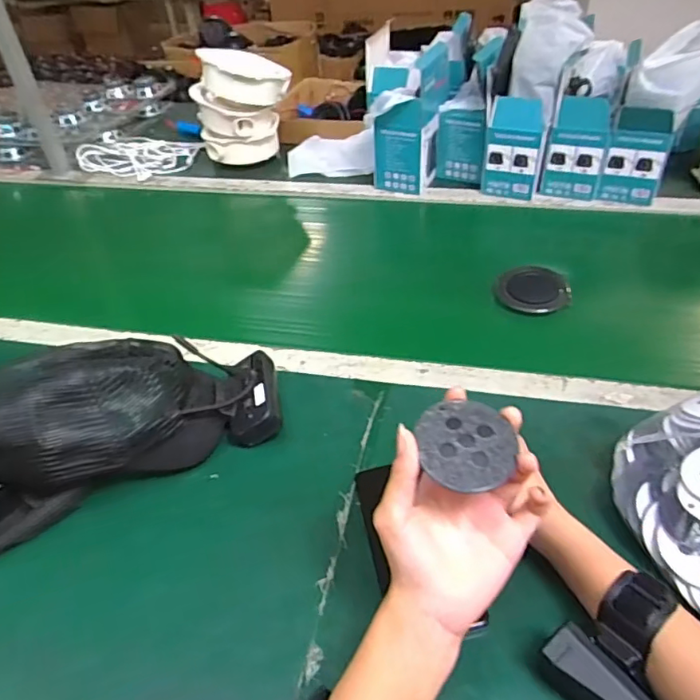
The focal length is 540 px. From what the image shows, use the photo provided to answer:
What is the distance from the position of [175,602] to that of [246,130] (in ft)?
2.637

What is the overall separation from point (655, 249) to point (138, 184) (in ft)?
2.911

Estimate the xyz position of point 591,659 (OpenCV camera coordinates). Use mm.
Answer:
(155, 198, 342)

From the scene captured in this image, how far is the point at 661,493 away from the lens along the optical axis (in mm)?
435

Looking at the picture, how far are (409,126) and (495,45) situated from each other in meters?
0.180

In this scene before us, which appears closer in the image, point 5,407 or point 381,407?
point 5,407

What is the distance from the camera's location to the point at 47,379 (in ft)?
1.513

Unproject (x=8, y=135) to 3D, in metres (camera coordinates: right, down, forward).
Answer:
(-0.714, -0.447, 1.159)

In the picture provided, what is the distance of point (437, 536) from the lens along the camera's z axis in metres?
0.341

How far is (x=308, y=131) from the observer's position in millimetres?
1137

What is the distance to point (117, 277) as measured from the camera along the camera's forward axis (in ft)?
4.128

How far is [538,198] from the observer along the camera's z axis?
2.933 feet

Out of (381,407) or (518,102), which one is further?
(518,102)

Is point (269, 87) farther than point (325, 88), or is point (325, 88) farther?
point (325, 88)

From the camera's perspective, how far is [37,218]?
1.266 meters

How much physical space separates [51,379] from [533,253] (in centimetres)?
76.0

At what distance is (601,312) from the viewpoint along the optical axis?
91.3cm

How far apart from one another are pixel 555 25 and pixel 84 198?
3.066 ft

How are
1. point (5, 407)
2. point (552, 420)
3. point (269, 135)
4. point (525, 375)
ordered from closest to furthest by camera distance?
point (5, 407)
point (552, 420)
point (525, 375)
point (269, 135)

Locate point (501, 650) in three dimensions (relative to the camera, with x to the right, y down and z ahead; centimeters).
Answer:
(10.9, 21.7, 38.6)

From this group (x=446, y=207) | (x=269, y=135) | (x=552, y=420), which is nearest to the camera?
(x=552, y=420)

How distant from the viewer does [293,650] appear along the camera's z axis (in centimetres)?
39.9

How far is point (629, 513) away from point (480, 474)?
197 mm
